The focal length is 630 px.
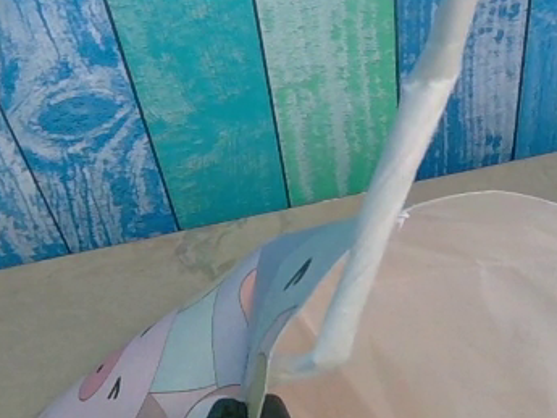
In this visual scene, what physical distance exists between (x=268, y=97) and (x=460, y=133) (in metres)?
0.16

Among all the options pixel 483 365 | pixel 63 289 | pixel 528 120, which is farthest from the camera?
pixel 528 120

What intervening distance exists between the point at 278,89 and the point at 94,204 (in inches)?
6.86

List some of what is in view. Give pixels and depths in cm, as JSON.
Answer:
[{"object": "tall white paper bag", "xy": [515, 373], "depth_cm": 17.6}]

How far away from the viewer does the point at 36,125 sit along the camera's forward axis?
451mm

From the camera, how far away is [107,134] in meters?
0.47

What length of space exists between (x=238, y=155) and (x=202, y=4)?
124 mm

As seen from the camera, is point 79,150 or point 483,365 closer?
point 483,365

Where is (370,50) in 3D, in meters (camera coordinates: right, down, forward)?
(0.065, -0.113, 0.455)

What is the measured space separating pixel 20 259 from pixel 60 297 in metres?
0.08

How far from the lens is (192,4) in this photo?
1.358ft

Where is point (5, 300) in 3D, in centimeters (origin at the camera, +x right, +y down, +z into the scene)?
(-21.2, 7.1, 47.7)

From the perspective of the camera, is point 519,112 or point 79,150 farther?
point 519,112

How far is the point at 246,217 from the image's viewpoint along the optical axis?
53.1 cm

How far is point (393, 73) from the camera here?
46.9cm

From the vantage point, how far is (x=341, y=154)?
508 mm

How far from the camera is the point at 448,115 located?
499mm

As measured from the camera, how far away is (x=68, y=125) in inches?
17.91
